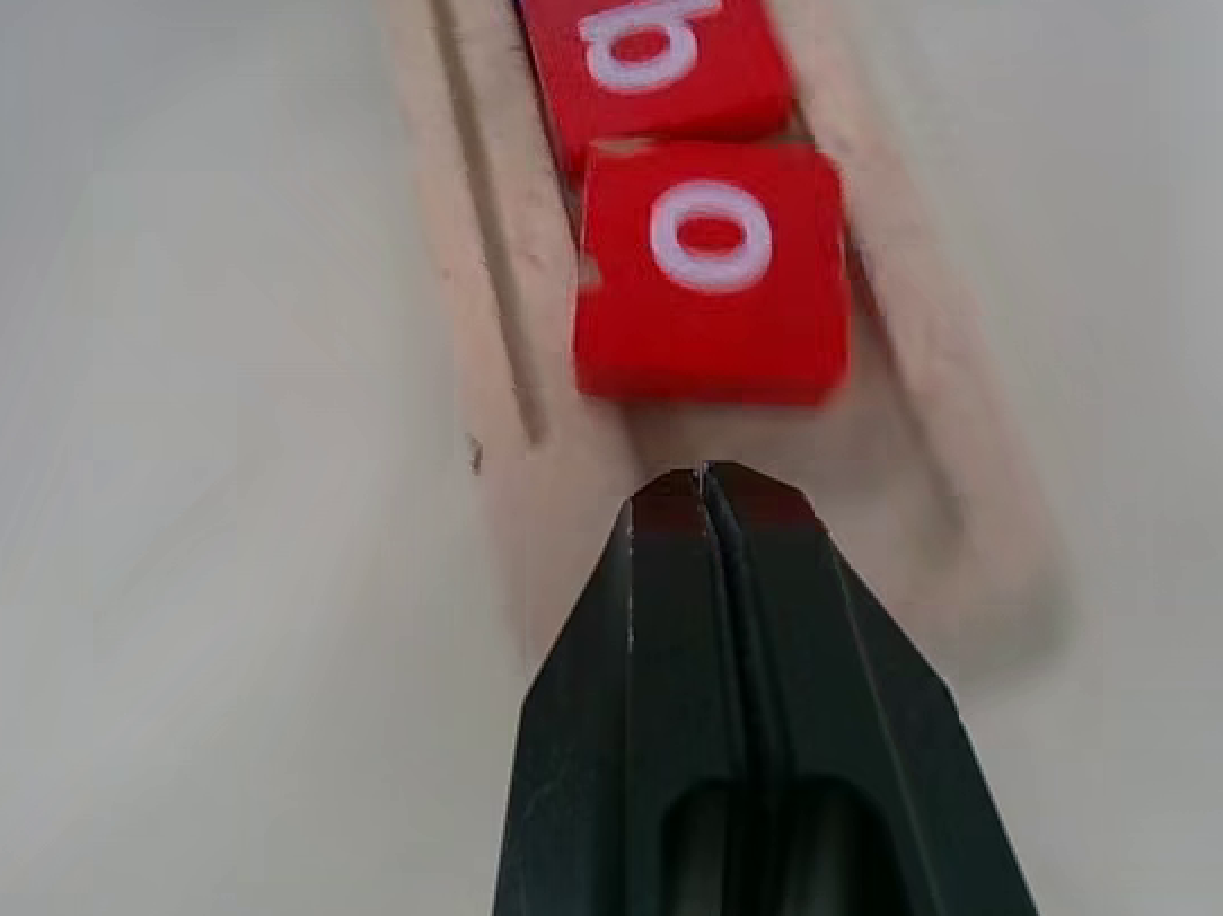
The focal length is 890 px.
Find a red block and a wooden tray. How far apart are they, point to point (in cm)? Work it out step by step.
Red block: pixel (653, 39), depth ≈ 11.8 cm
Wooden tray: pixel (912, 470), depth ≈ 10.4 cm
Difference in the image plane ≈ 6.4 cm
Depth difference = 11.8 - 10.4 = 1.4 cm
Straight-line distance = √(difference in the image plane² + depth difference²) = √(6.4² + 1.4²) = 6.6 cm
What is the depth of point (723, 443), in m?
0.107
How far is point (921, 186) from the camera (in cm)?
12.0
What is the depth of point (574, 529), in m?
0.102
